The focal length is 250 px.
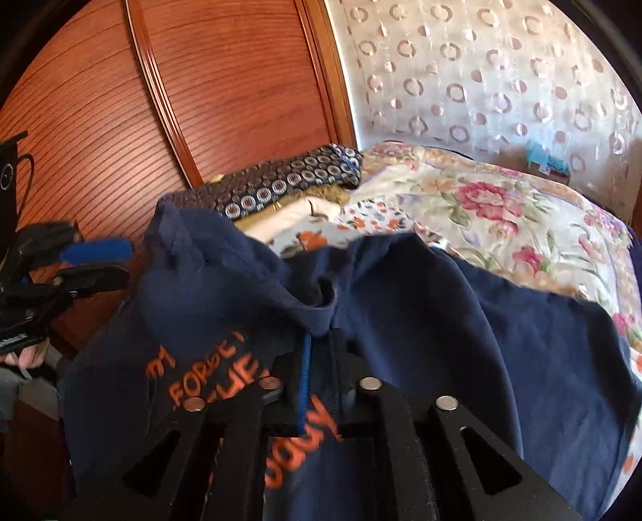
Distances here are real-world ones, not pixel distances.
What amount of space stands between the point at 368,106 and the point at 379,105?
95mm

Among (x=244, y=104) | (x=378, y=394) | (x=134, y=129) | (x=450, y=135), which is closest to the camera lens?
(x=378, y=394)

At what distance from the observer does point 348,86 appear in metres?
1.55

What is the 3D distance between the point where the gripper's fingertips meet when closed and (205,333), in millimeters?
76

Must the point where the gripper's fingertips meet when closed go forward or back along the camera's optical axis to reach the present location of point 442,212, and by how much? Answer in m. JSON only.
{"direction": "forward", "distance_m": 0.555}

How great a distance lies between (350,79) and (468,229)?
1.66 metres

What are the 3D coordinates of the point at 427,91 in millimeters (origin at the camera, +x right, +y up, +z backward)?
(728, 1237, -1229)

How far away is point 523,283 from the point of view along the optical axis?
1.441 ft

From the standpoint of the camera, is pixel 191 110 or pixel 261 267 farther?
pixel 191 110

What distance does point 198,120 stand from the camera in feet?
1.86

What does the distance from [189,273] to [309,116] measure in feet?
3.18

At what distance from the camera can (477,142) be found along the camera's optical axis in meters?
1.26

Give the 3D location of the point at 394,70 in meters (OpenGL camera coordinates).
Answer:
(0.521, 1.424, -1.241)

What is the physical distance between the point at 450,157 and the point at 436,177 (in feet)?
0.73

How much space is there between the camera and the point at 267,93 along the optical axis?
69.3 centimetres

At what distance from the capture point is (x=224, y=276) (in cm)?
14.6

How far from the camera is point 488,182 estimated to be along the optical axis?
2.487ft

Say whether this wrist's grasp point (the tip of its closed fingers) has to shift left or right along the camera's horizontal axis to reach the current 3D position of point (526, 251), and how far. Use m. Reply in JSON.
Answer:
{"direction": "right", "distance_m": 0.561}

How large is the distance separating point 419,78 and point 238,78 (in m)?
1.31

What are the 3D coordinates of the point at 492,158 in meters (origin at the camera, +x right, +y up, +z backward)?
(1.175, 0.793, -1.253)

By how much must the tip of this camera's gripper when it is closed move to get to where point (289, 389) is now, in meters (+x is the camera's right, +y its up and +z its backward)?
(-0.011, -0.001, 0.054)

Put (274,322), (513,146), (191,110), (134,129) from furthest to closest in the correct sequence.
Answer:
(513,146) > (191,110) > (134,129) > (274,322)

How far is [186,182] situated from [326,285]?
704 mm

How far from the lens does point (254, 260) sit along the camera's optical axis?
0.16 metres

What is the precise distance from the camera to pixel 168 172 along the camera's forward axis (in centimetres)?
58.1

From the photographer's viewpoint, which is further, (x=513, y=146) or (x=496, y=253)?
(x=513, y=146)

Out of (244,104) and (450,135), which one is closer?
(244,104)
